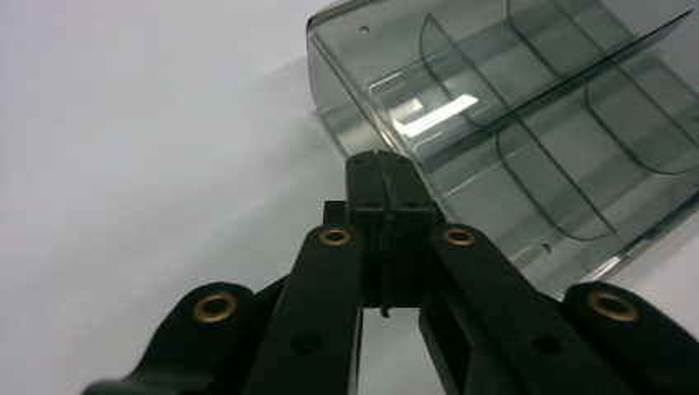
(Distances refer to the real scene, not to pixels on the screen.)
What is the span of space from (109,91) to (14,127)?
0.041m

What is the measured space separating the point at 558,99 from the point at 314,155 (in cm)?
12.8

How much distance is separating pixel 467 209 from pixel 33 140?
194 millimetres

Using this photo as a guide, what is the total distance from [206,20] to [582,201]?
206 millimetres

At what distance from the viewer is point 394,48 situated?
0.610 feet

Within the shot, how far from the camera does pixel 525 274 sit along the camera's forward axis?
152mm

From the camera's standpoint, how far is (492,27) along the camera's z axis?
196 millimetres

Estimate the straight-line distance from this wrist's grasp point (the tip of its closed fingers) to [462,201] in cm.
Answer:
6.4

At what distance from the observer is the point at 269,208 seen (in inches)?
6.04

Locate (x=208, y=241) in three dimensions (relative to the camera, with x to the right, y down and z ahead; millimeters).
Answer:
(-58, 18, 147)

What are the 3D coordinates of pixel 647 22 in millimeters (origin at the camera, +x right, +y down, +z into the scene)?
(174, -103, 208)

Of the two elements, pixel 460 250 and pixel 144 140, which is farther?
pixel 144 140

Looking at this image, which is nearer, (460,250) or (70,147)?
(460,250)

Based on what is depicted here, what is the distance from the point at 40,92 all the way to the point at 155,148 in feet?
0.206

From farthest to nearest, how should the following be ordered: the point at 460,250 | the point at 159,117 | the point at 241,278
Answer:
the point at 159,117 → the point at 241,278 → the point at 460,250

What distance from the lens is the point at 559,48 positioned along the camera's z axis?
0.195m

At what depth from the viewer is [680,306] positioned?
0.498ft

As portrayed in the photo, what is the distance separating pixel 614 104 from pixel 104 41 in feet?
0.856

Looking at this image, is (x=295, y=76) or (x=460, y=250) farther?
(x=295, y=76)

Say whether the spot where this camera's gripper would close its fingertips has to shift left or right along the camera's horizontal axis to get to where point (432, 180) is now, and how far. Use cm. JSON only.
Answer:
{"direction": "right", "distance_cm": 2.8}

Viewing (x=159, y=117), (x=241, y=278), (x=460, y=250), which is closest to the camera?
(x=460, y=250)

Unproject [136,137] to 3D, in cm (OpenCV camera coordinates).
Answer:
(-9.6, -2.7, 16.0)

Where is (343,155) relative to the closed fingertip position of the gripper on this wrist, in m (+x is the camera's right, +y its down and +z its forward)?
(-0.013, -0.021, 0.053)

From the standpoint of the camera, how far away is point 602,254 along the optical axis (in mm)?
157

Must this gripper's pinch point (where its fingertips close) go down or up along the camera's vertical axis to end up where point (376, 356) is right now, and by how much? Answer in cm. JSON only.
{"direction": "down", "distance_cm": 5.9}

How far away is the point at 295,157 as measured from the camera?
16.3 cm

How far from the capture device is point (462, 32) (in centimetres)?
19.3
